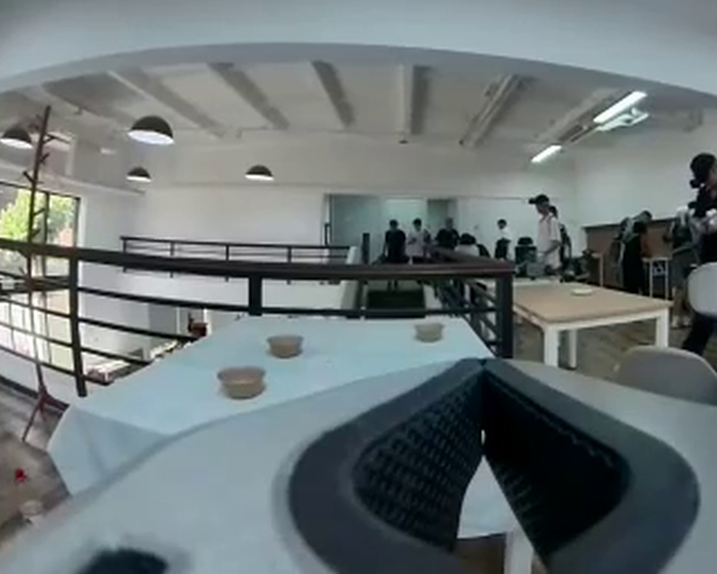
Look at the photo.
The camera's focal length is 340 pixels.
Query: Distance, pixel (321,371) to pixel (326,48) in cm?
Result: about 154 cm
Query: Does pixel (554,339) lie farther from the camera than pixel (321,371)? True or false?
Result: true
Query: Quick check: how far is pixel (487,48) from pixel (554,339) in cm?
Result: about 155 cm
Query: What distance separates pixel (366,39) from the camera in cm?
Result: about 147 cm
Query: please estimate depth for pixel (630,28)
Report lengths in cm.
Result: about 121 cm
